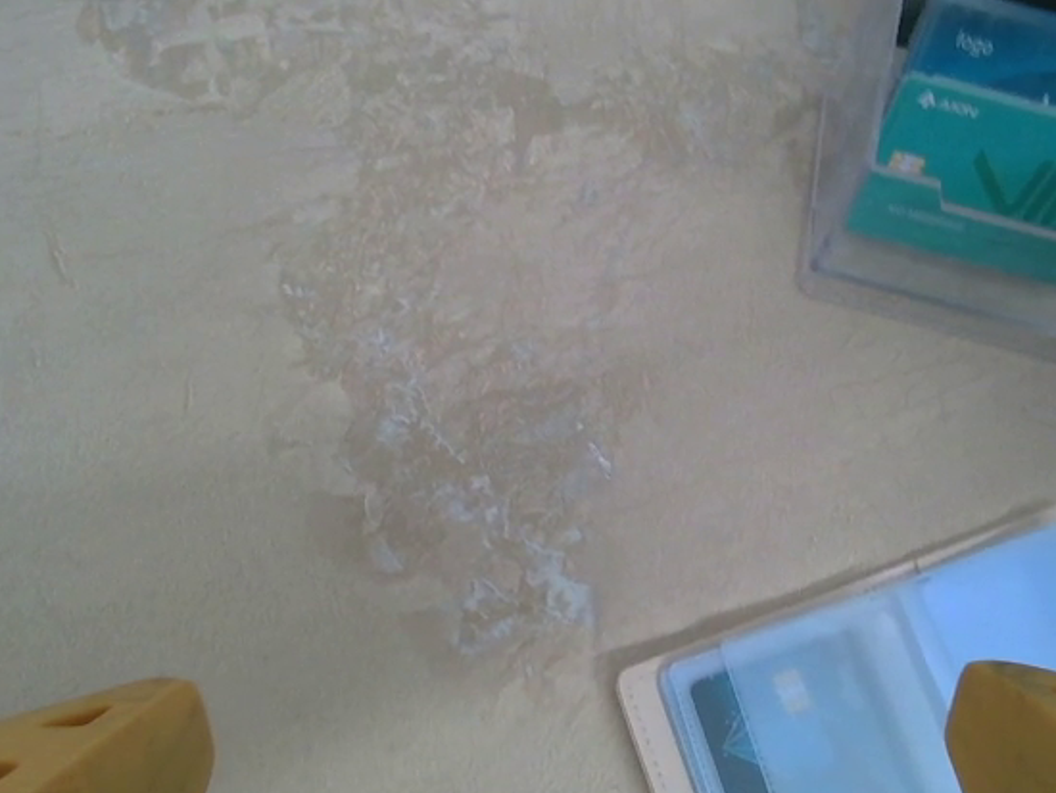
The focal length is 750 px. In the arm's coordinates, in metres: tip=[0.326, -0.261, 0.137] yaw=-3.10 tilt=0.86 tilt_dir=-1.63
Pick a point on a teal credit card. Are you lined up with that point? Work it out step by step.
Teal credit card: pixel (987, 179)
Where the gripper would land if it went straight down: (513, 726)
Offset right in the picture ~ 0.147 m
Offset up in the picture ~ 0.168 m
Picture right, in the arm's axes = (cos(yaw), sin(yaw)) = (cos(-3.10), sin(-3.10)) = (-0.999, -0.042)
Picture up, in the arm's axes = (-sin(yaw), cos(yaw)) = (0.042, -0.999)
Move = offset right * picture right + offset up * picture up = 0.147 * (-0.999, -0.042) + 0.168 * (0.042, -0.999) = (-0.140, -0.174) m
Target = tip + move = (0.326, -0.261) + (-0.140, -0.174) = (0.186, -0.435) m
Length of the move = sqrt((-0.140)**2 + (-0.174)**2) = 0.223 m
Lined up (within 0.02 m)? 0.223 >= 0.02, so no
